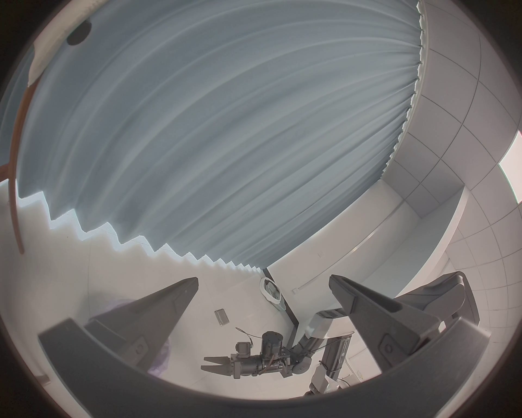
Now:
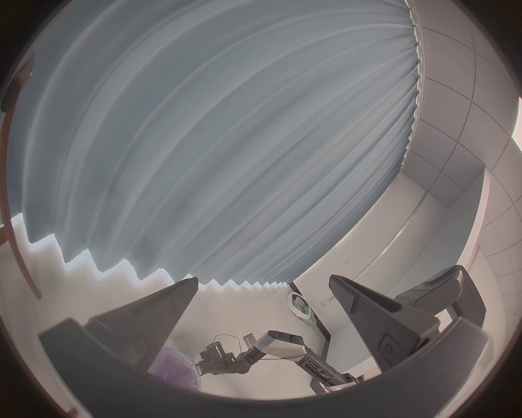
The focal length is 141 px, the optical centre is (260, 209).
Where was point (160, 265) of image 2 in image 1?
[141, 232]
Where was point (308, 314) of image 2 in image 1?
[279, 299]
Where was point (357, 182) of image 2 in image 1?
[335, 178]
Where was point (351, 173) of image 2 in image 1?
[330, 168]
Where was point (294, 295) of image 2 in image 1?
[266, 280]
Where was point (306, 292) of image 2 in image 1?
[278, 279]
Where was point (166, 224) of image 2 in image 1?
[153, 189]
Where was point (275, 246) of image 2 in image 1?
[252, 226]
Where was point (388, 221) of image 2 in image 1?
[362, 221]
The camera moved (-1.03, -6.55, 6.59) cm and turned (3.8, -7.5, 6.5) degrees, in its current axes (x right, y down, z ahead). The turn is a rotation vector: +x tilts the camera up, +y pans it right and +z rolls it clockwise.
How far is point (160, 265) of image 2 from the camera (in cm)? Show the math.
In image 1: (141, 232)
Lens distortion: too large to triangulate
Depth by eye ~ 56.5 cm
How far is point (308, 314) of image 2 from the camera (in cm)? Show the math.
In image 1: (279, 299)
Lens distortion: too large to triangulate
Depth by eye ~ 158.2 cm
